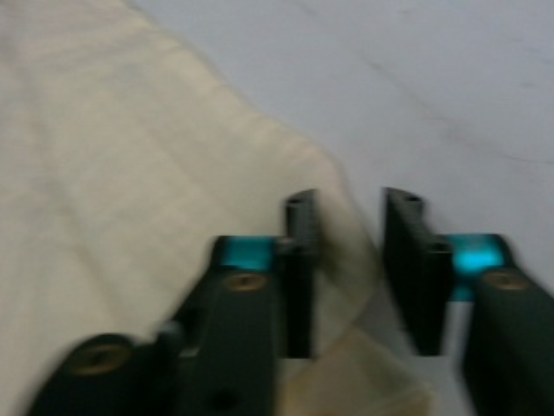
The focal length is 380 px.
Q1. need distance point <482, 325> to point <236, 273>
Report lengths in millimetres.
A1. 46

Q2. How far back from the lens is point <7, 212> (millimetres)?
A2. 166

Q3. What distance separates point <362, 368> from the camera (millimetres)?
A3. 84

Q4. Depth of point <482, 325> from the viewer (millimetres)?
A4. 62

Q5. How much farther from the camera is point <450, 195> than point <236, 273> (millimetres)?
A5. 32

